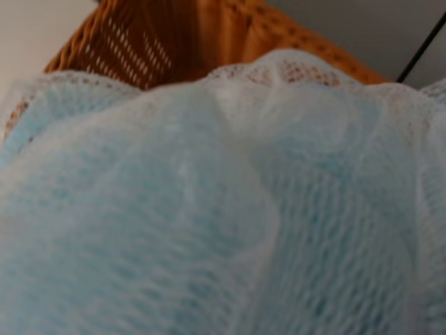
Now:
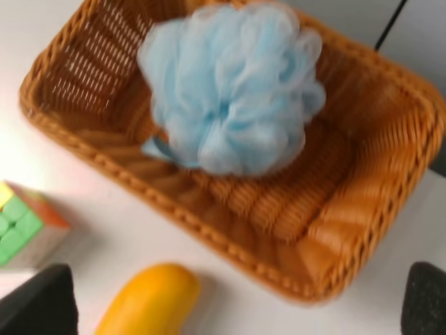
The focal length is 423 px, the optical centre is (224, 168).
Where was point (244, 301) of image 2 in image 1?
out of view
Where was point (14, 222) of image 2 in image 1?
out of view
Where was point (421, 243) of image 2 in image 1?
out of view
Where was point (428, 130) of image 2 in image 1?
out of view
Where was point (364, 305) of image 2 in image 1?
out of view
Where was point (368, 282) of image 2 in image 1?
out of view
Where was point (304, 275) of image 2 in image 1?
out of view
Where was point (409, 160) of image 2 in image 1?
out of view
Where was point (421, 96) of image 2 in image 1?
out of view
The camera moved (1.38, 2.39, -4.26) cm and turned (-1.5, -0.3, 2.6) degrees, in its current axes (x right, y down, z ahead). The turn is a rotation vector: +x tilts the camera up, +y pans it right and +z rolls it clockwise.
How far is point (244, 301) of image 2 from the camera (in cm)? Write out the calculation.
Same point in image 1: out of view, so can't triangulate
Estimated depth ≈ 39.3 cm
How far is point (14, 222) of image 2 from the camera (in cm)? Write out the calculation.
Same point in image 1: out of view, so can't triangulate
Estimated depth ≈ 35.3 cm
